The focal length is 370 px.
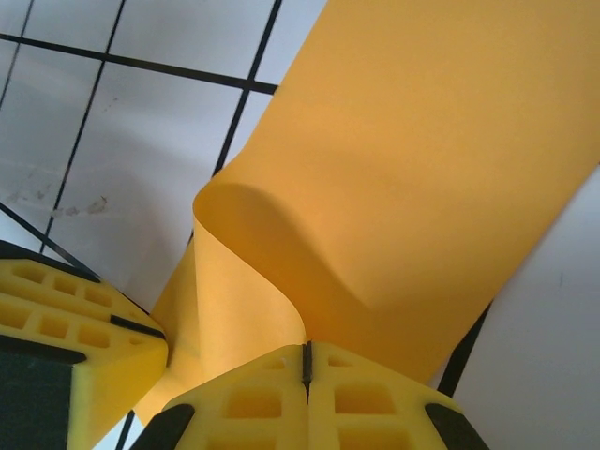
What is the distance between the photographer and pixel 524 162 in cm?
9.2

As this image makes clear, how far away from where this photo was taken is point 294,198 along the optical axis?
123 millimetres

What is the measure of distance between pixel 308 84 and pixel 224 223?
0.181ft

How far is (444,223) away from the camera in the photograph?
0.325 ft

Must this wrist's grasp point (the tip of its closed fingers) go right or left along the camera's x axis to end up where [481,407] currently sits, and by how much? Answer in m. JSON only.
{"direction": "right", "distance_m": 0.043}

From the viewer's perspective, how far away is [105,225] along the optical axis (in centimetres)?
17.1

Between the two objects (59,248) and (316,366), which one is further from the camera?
(59,248)

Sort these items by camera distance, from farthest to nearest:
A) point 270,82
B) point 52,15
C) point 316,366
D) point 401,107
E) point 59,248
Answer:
1. point 52,15
2. point 59,248
3. point 270,82
4. point 401,107
5. point 316,366

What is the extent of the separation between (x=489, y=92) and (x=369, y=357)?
79 millimetres

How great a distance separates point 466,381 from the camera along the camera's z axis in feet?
0.304

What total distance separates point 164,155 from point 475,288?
12.9 centimetres

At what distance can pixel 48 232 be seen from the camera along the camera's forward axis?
194 mm

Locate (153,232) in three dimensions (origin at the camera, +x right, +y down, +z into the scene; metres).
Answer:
(-0.061, 0.002, 0.155)

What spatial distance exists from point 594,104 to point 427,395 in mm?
78

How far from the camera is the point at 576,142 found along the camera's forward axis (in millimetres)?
87

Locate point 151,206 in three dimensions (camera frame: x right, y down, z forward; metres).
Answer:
(-0.063, -0.009, 0.157)

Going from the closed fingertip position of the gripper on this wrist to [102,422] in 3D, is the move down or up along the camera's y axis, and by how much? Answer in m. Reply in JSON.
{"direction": "down", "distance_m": 0.025}

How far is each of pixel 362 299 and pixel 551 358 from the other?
0.047 meters

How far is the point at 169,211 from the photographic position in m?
0.151

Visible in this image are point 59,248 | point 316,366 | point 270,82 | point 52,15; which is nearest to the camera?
point 316,366

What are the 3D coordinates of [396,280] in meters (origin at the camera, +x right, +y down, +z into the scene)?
(0.027, 0.014, 0.103)

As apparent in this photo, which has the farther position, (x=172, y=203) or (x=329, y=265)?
(x=172, y=203)

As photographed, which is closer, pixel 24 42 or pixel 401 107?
pixel 401 107

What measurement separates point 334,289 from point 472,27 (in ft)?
0.274

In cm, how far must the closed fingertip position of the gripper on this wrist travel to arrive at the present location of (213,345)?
3.2

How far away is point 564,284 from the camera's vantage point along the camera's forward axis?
0.085 m

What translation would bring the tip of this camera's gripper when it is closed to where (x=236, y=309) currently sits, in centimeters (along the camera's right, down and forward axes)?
(-2.0, -1.1, 1.4)
